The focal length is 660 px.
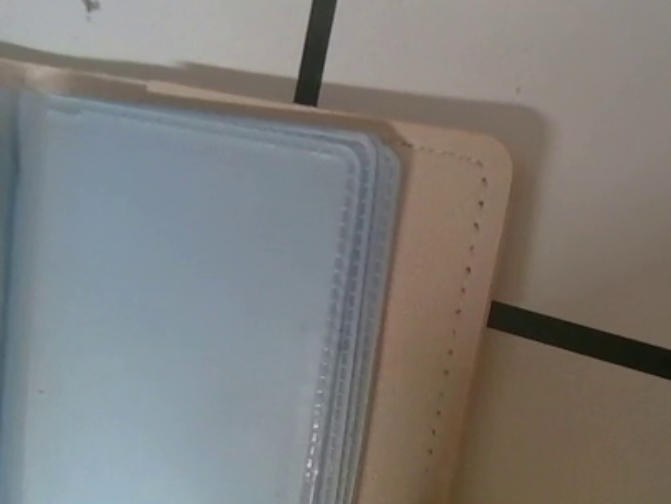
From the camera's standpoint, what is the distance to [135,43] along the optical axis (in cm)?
11.2

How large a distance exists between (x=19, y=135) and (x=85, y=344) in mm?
36

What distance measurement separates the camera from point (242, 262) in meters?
0.099

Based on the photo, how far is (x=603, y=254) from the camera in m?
0.085

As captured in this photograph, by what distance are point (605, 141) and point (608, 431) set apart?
39 mm

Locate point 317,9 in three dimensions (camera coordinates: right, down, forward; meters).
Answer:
(-0.002, -0.035, 0.100)

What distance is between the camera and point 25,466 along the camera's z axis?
0.118 meters

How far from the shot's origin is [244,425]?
0.329ft

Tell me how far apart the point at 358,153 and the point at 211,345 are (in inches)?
1.46

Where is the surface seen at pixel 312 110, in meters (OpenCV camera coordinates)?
(-0.003, -0.021, 0.100)

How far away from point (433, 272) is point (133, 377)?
5.2 centimetres

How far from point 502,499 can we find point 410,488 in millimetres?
14

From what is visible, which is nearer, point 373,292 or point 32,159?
point 373,292

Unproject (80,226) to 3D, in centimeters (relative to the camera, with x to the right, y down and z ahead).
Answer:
(-4.1, -0.4, 11.0)

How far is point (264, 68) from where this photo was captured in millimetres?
104

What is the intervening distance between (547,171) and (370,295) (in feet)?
0.098

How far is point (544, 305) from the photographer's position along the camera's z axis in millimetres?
88

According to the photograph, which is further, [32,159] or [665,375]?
[32,159]

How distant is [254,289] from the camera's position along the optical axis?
0.323 feet

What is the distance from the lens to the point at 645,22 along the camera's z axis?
0.082 metres

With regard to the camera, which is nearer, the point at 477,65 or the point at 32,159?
the point at 477,65
